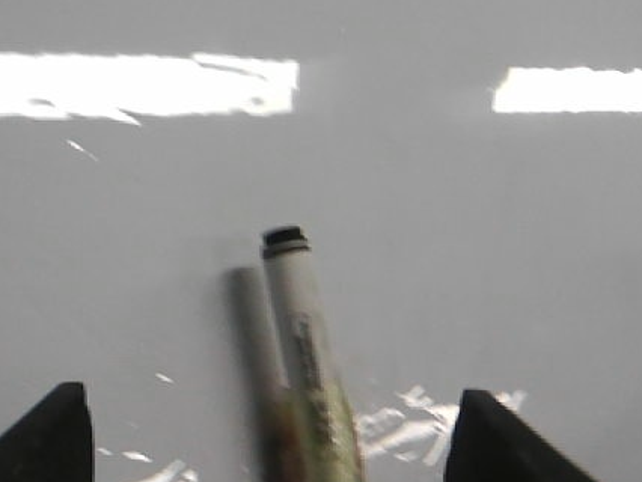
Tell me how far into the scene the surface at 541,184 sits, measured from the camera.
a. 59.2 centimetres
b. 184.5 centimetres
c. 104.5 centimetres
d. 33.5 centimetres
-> d.
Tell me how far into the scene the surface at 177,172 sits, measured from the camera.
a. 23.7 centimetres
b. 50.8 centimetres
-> a.
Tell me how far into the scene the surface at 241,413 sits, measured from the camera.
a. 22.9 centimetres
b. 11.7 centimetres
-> a.
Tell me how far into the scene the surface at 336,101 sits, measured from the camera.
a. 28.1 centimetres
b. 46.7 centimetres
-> a.
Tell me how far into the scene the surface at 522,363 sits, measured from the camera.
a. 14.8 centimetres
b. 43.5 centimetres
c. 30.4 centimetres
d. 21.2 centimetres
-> c.
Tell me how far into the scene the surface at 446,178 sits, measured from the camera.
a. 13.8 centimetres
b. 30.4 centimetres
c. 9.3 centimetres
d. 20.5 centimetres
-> b.
